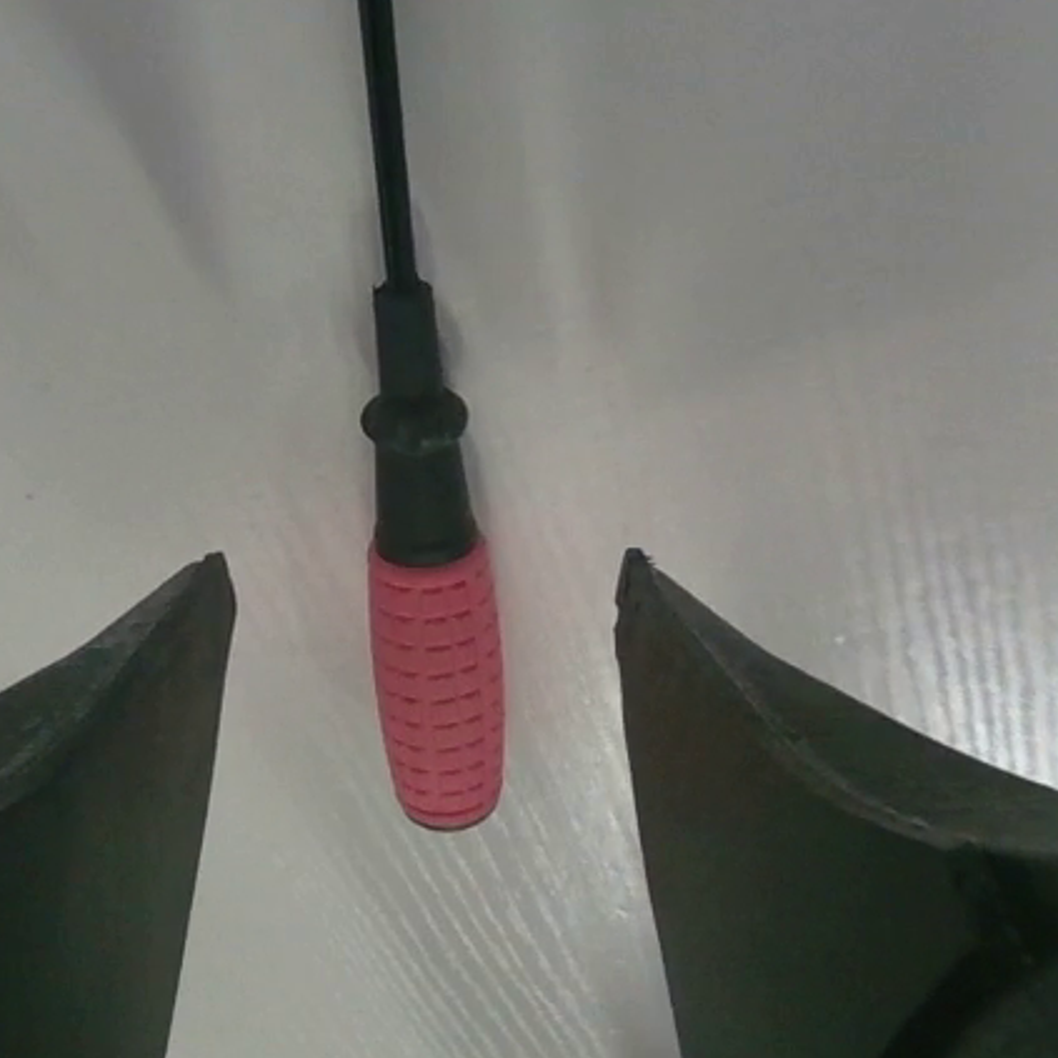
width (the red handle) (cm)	2.1
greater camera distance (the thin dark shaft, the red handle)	red handle
